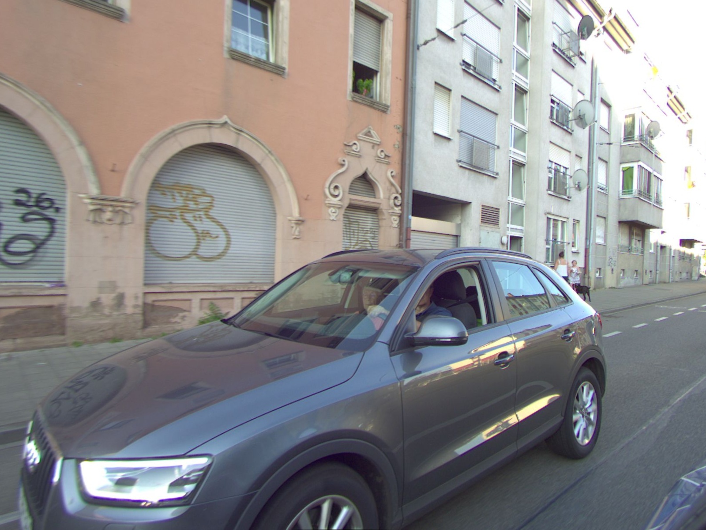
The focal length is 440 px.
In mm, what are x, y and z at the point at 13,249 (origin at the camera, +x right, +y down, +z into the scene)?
(-4862, -209, 6145)

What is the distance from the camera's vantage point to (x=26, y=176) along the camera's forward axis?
620 cm

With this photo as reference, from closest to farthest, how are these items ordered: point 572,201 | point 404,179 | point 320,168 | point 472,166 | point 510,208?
point 320,168 → point 404,179 → point 472,166 → point 510,208 → point 572,201

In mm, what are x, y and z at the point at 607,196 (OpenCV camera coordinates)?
(12510, -3251, 21852)

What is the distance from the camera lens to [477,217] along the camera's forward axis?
13.5 meters

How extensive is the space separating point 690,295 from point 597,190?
5733 mm

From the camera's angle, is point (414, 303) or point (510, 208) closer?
point (414, 303)

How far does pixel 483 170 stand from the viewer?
44.7 ft

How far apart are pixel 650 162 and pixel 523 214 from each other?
12.0 metres

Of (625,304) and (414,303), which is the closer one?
(414,303)

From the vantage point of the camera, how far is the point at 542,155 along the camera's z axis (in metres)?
16.5

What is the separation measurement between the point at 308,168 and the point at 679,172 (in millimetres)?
34998

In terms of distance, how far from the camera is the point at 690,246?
120 ft

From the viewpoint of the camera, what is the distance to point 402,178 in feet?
36.0

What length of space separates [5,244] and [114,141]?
2.07m

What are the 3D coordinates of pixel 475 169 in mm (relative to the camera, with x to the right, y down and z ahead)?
(3708, -2795, 13373)

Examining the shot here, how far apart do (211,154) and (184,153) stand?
1.68ft

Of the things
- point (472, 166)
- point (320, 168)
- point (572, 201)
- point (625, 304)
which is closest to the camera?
point (320, 168)

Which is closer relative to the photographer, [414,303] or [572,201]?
[414,303]

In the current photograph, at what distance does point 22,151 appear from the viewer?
20.3ft

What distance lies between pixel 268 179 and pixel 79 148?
10.8ft

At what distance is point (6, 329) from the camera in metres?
5.96

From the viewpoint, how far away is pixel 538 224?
652 inches
